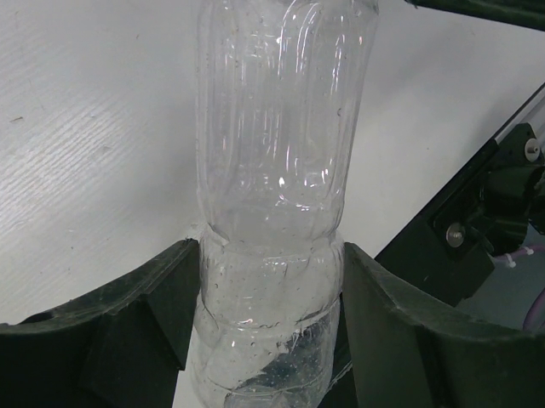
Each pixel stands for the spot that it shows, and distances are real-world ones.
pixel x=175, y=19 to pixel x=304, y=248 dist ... 23.6 cm
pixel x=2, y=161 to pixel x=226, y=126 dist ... 20.5 cm
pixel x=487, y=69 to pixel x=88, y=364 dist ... 51.1 cm
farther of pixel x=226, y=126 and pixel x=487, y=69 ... pixel x=487, y=69
